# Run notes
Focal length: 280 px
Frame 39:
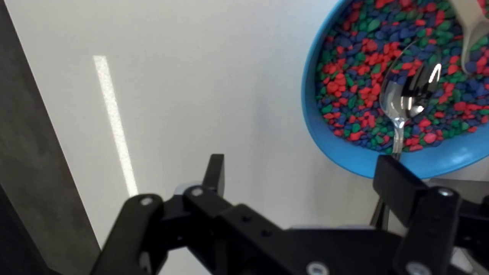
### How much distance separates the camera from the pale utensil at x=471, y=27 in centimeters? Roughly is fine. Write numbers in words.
eighteen centimetres

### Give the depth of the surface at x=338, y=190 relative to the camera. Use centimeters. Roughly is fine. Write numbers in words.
thirty-four centimetres

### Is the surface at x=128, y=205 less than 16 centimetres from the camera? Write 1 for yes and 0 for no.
1

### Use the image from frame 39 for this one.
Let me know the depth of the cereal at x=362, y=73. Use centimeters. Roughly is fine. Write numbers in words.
twenty-one centimetres

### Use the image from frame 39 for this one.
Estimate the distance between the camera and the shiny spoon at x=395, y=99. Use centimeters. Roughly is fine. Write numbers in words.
twenty-two centimetres

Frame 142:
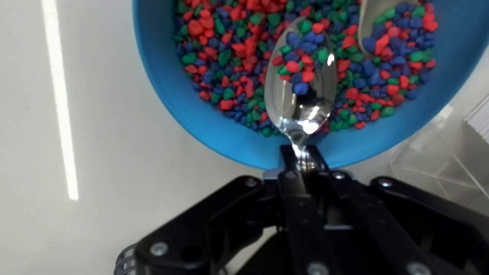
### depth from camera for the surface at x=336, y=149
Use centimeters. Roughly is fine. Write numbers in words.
nineteen centimetres

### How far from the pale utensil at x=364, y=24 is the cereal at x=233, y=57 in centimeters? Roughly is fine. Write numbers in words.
eight centimetres

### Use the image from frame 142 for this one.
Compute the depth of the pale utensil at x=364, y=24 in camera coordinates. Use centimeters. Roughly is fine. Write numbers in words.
sixteen centimetres

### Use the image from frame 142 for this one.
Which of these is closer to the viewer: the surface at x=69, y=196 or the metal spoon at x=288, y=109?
the metal spoon at x=288, y=109

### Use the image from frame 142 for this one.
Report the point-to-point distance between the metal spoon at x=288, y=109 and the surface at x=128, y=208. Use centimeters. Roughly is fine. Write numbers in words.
twenty-six centimetres

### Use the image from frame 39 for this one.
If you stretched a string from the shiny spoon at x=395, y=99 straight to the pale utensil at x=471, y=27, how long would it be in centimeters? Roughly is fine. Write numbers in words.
six centimetres

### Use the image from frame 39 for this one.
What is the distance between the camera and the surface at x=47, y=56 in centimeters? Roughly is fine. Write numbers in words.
twenty-six centimetres

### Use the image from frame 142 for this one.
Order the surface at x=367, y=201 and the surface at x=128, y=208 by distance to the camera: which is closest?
the surface at x=367, y=201

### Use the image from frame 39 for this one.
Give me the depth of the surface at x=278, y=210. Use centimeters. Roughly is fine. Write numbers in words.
thirty-six centimetres

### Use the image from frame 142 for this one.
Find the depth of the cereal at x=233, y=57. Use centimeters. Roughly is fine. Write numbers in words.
eighteen centimetres

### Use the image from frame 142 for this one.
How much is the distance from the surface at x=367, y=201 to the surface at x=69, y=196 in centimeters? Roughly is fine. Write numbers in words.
thirty-four centimetres

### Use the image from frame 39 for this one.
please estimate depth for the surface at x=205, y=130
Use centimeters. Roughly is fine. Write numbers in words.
thirty centimetres

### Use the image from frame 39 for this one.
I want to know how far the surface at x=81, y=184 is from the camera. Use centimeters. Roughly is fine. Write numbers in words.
thirty-five centimetres

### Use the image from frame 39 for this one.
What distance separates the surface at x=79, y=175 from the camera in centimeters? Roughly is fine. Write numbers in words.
thirty-four centimetres

